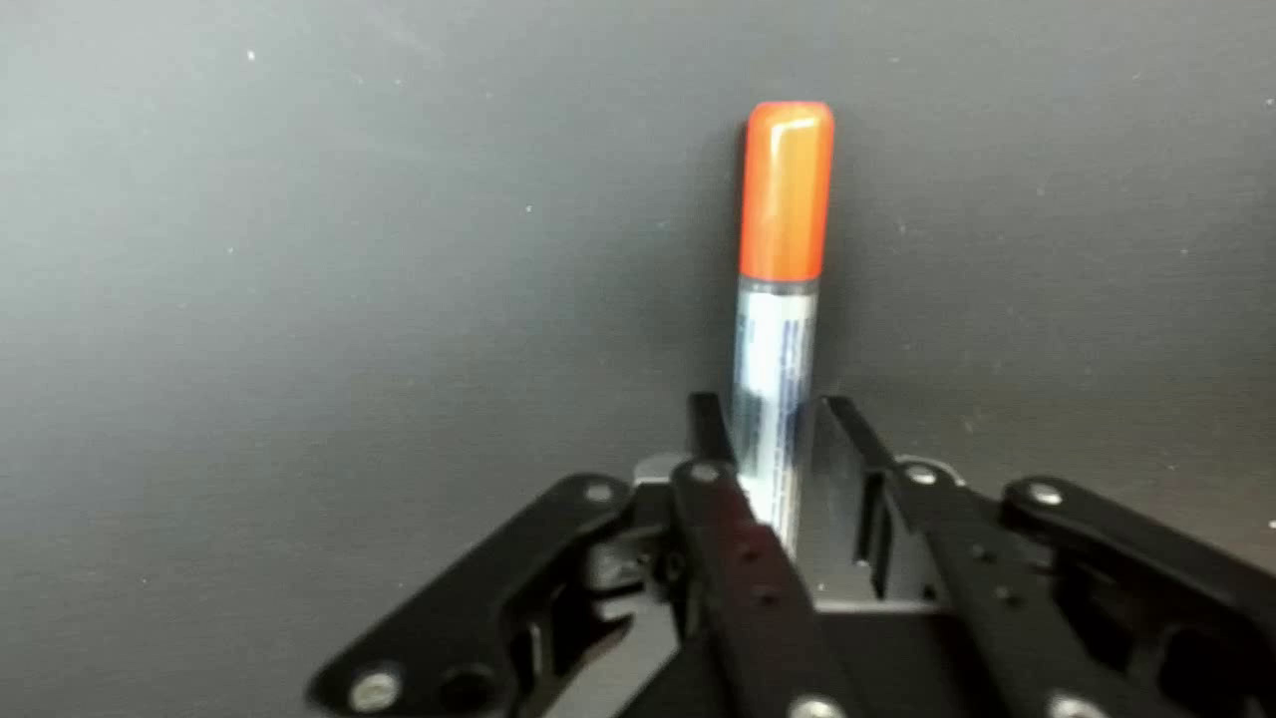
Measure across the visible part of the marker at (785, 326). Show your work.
Physical size ≈ 1.8 cm
Edge pixels: (736, 324), (815, 328)
Size in pixels = sqrt((815 - 736)^2 + (328 - 324)^2) = 79 px
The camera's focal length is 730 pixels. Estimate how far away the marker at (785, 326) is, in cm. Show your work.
Depth = focal length * physical size / size in pixels = 730 * 1.8 / 79 = 16.6 cm
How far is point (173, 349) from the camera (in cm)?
18.5
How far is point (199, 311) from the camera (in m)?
0.182
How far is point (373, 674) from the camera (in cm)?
8.2
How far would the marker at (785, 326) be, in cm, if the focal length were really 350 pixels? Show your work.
Depth = focal length * physical size / size in pixels = 350 * 1.8 / 79 = 8.0 cm
